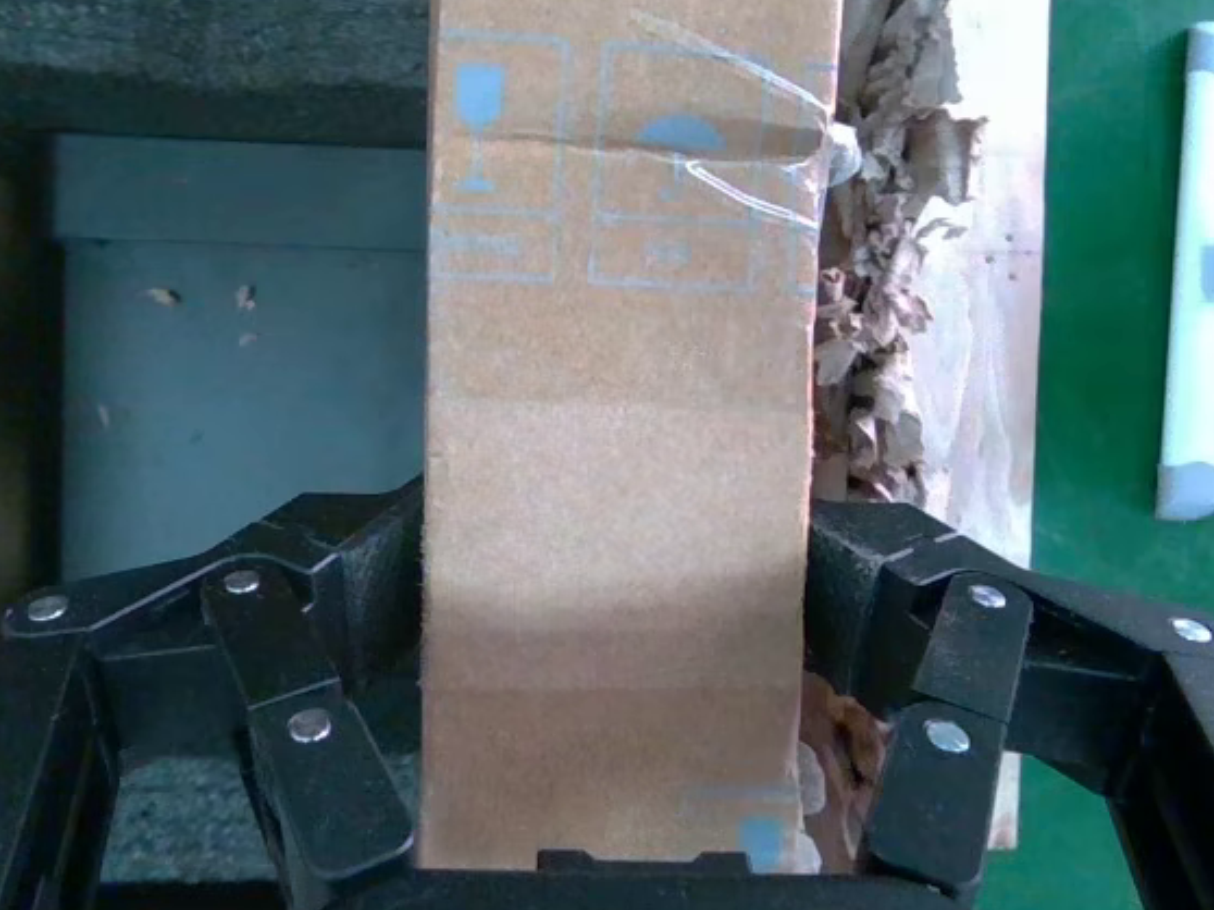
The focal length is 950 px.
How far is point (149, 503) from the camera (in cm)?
38.8
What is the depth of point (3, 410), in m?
0.387
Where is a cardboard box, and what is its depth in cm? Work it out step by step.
Pixel: (634, 3)
Opposite edges: (431, 374), (808, 380)
Size in pixels = sqrt((808 - 431)^2 + (380 - 374)^2) = 377 px
Physical size ≈ 4.9 cm
Depth = focal length * physical size / size in pixels = 950 * 4.9 / 377 = 12.3 cm
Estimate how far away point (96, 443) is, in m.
0.384
